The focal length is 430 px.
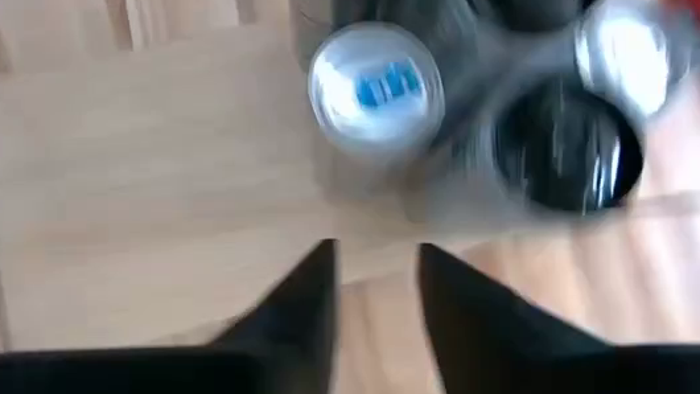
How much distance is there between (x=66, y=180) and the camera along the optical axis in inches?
11.06

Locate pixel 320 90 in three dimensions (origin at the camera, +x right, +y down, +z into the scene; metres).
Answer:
(-0.011, -0.040, 0.159)

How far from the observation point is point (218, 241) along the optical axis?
284 mm

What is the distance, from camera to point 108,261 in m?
0.28

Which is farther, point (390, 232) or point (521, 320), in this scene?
point (390, 232)

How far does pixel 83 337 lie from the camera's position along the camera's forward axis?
0.883 feet

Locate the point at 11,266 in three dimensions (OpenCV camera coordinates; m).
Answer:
(-0.216, 0.044, 0.271)

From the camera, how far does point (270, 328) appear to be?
0.06 metres

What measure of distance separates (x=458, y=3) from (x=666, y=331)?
0.34 metres

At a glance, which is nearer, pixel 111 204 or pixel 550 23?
pixel 550 23

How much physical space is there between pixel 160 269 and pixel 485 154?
0.23 metres

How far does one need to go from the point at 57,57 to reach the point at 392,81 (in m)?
0.31

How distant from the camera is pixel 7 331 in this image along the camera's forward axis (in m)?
0.27

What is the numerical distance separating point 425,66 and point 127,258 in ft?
0.74

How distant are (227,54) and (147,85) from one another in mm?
59

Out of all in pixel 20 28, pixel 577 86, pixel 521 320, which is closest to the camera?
pixel 521 320

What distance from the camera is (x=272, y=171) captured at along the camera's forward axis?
0.29 m

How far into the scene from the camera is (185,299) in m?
0.28

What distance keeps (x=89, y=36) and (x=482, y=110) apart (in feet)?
1.10

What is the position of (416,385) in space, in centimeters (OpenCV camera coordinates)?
(5.0, 14.1, 32.4)

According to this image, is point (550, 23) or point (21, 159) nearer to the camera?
point (550, 23)

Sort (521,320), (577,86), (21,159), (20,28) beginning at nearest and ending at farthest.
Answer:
(521,320) → (577,86) → (21,159) → (20,28)

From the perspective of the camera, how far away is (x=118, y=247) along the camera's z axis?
278mm
